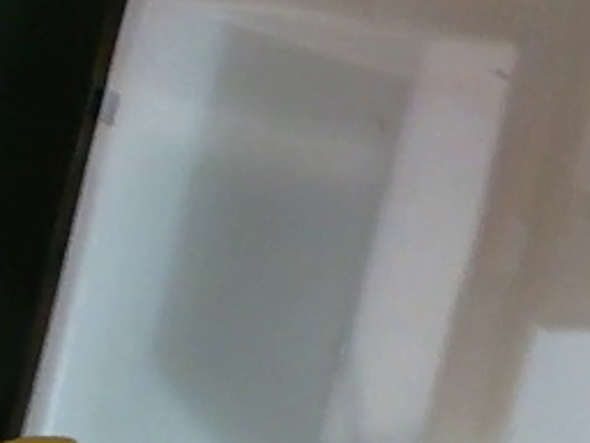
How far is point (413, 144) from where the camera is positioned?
9.18 inches

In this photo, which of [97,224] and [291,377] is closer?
[97,224]

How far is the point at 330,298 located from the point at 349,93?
0.056 meters

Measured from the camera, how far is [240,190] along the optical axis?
22.1 centimetres

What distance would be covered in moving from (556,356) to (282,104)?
0.365 ft

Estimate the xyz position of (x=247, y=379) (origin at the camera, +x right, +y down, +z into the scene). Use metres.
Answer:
(-0.011, 0.040, 0.239)

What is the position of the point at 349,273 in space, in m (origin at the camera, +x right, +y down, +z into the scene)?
(0.015, 0.014, 0.248)

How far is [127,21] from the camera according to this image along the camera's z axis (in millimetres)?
199

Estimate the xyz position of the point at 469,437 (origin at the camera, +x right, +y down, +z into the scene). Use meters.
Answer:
(0.022, 0.027, 0.116)

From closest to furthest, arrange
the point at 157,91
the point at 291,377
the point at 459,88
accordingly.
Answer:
the point at 157,91 < the point at 459,88 < the point at 291,377

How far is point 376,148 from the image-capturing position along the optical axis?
243 millimetres

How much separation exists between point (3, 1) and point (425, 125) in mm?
130

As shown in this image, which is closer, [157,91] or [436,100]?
[157,91]

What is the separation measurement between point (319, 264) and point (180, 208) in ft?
0.159

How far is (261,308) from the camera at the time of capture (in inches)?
9.40

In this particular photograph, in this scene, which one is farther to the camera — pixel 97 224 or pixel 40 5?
pixel 40 5

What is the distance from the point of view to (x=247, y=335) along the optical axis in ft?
0.782

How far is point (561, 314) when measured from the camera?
0.413 feet

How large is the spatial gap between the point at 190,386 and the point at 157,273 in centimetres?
3.1

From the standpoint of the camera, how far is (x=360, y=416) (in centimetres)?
24.0

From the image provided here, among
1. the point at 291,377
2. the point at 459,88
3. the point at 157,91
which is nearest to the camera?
the point at 157,91

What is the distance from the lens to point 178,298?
0.740ft

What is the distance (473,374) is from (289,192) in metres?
0.121
